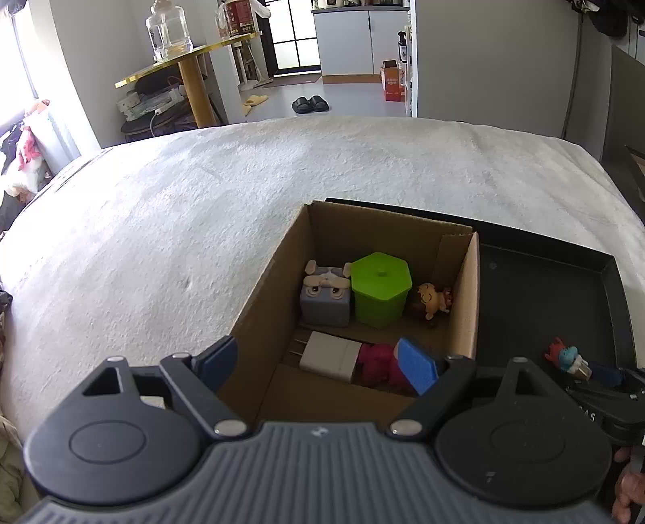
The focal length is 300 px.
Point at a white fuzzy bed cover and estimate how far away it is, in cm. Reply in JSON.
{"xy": [161, 233], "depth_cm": 44.3}
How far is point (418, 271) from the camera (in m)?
0.272
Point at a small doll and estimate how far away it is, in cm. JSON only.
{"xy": [431, 298], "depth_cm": 25.5}
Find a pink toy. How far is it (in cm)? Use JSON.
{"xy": [379, 362], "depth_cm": 23.4}
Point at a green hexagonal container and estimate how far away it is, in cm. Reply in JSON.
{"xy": [381, 288], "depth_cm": 24.5}
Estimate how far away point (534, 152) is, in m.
0.486
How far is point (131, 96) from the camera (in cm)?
122.4
